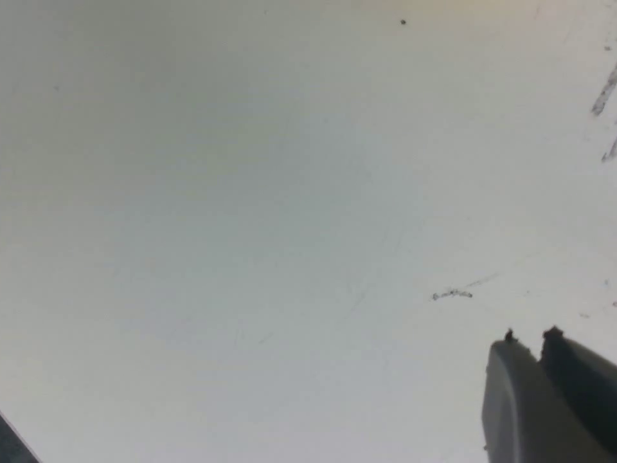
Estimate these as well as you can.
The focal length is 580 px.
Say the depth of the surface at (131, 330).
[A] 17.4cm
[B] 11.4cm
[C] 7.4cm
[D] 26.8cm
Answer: D
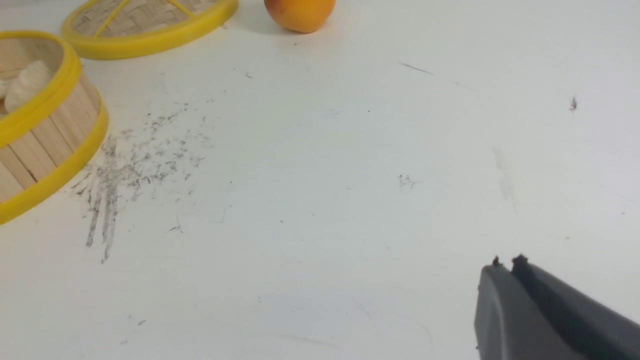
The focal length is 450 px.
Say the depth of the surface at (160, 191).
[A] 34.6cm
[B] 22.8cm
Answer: A
